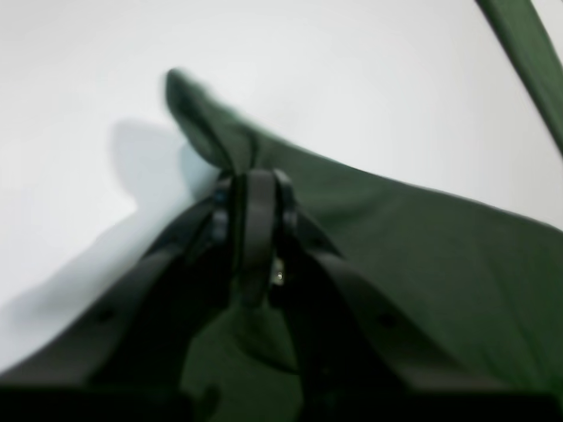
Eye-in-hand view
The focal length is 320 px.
The range from the camera to point column 53, row 257 is 14 centimetres.
In this image, the depth of point column 57, row 80 is roughly 15 centimetres.
As the crow flies, point column 233, row 92 to point column 316, row 124 is 6 centimetres.
Relative to the camera, point column 545, row 81 sits at a depth of 38 centimetres.
Point column 316, row 124 appears at a camera distance of 22 centimetres.
The z-distance from the camera to point column 233, row 92 is 20 centimetres.
Point column 53, row 257 and point column 545, row 81 sit about 50 centimetres from each other.
The estimated depth of point column 192, row 31 from the camera is 19 centimetres.
